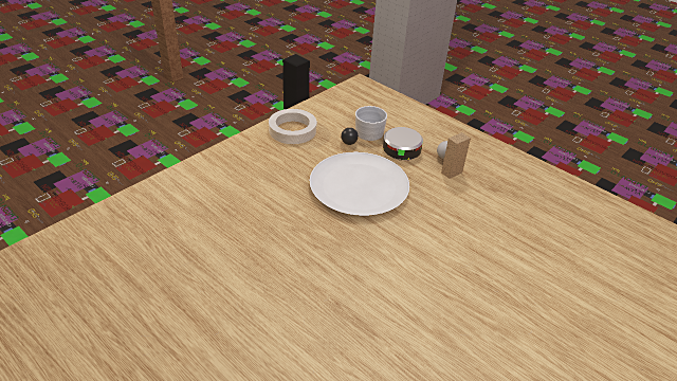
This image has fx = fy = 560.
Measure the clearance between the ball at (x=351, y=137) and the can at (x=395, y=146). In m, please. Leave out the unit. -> 0.056
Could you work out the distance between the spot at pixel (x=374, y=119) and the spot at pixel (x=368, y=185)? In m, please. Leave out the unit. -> 0.226
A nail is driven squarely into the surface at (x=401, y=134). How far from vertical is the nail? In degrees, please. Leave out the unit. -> 0
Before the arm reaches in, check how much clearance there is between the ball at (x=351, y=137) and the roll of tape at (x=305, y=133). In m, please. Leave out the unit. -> 0.062
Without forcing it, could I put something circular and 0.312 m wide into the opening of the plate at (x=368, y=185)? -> No
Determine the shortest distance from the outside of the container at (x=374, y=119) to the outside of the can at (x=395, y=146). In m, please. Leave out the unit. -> 0.016
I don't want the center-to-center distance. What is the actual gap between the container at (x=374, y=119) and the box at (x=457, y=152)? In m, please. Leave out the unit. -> 0.166
